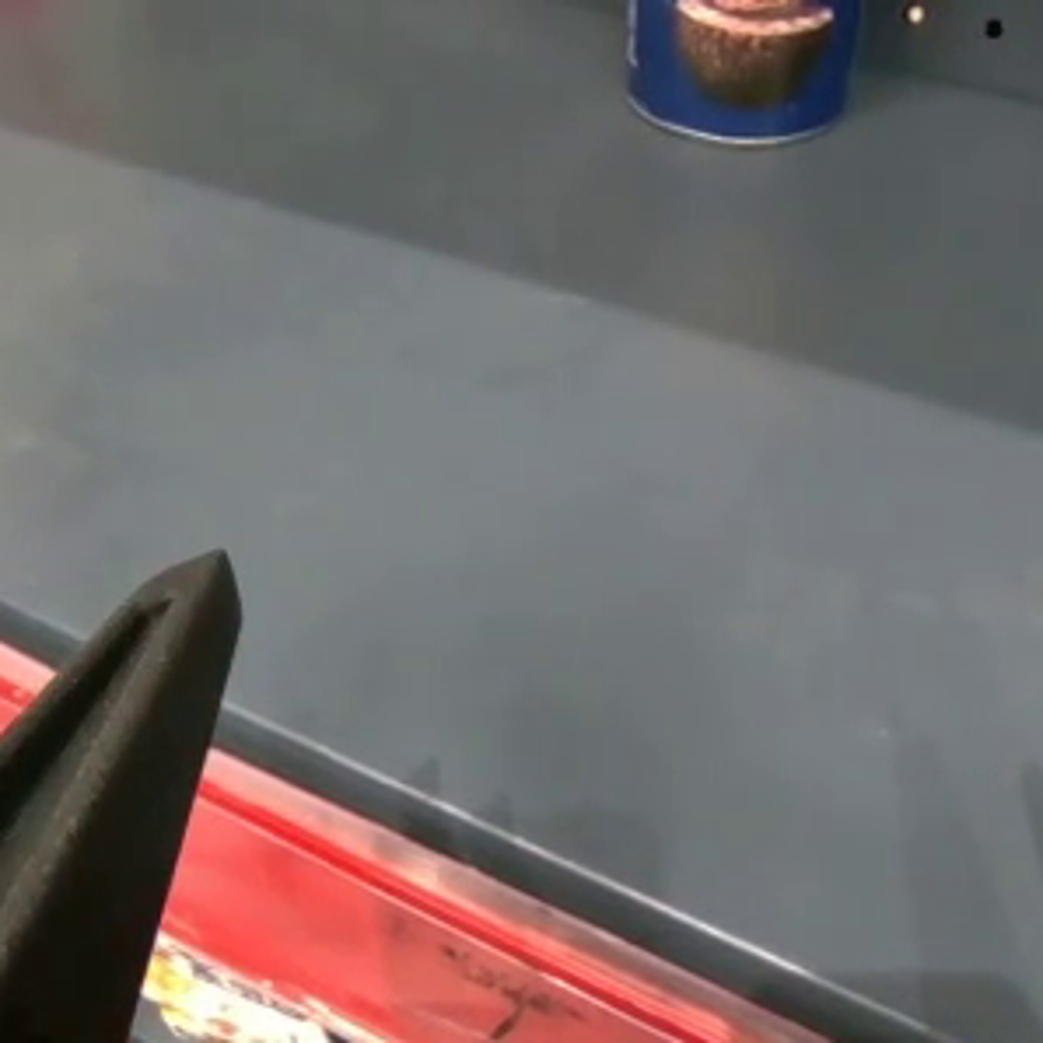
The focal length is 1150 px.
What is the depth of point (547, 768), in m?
0.21
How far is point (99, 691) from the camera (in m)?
0.10
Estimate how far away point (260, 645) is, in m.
0.22
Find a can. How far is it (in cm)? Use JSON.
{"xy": [736, 64], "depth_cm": 34.0}
